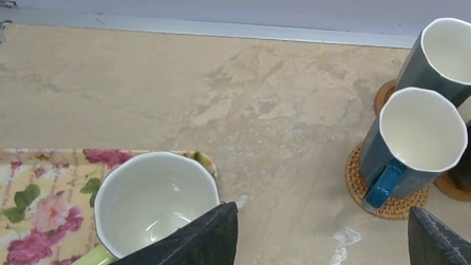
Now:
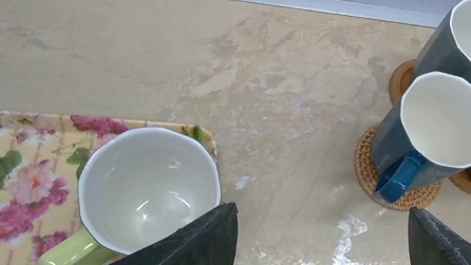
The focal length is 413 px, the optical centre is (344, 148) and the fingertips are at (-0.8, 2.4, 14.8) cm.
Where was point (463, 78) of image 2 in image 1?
[435, 91]
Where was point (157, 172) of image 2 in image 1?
[163, 194]
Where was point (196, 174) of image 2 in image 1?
[199, 194]
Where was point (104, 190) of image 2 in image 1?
[117, 210]
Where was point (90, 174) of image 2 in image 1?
[103, 197]
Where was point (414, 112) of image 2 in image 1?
[392, 124]
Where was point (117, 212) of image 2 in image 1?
[129, 233]
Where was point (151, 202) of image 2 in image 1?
[158, 223]
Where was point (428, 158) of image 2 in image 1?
[408, 165]
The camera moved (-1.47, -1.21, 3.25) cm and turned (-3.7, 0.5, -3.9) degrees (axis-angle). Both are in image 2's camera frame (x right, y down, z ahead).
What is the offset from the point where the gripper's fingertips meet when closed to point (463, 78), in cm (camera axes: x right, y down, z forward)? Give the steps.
Same point in image 1: (435, 91)
Lens distortion: small
Without the rotation = (435, 91) rotated by (3.7, -0.5, 3.9) degrees = (437, 70)
Shift in x = 437 - 463 = -26 px
Pixels from centre = 437 - 344 = 93 px
Depth = (focal length × move right - pixels from centre × move ahead) / shift = (413 × (-1.47) - 93 × 3.25) / (-26) = (-607.11 - 302.25) / (-26) = -909.36 / (-26) = 35.0 cm
Right of the camera = (x - centre x) × depth / focal length = (463 - 344) × 35.0 / 413 = 10.1 cm
Down from the camera = (y - centre y) × depth / focal length = (78 - 148) × 35.0 / 413 = -5.9 cm
From the fingertips = (right, down, depth) - fingertips = (10.1, -5.9, 35.0) - (-0.8, 2.4, 14.8) = (10.9, -8.3, 20.2) cm
Between the fingers? no
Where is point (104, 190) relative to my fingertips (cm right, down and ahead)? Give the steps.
Same point in image 1: (117, 210)
Lens distortion: small
Without the rotation = (117, 210) rotated by (3.7, -0.5, 3.9) degrees = (111, 168)
Shift in y = 168 - 190 = -22 px
Pixels from centre = 168 - 148 = 20 px
Depth = (focal length × move down - pixels from centre × move ahead) / shift = (413 × (-1.21) - 20 × 3.25) / (-22) = (-499.73 - 65) / (-22) = -564.73 / (-22) = 25.7 cm
Right of the camera ≈ -15.1 cm
Down from the camera ≈ 2.7 cm
From the fingertips = (right, down, depth) - fingertips = (-15.1, 2.7, 25.7) - (-0.8, 2.4, 14.8) = (-14.3, 0.3, 10.9) cm
Between the fingers? no
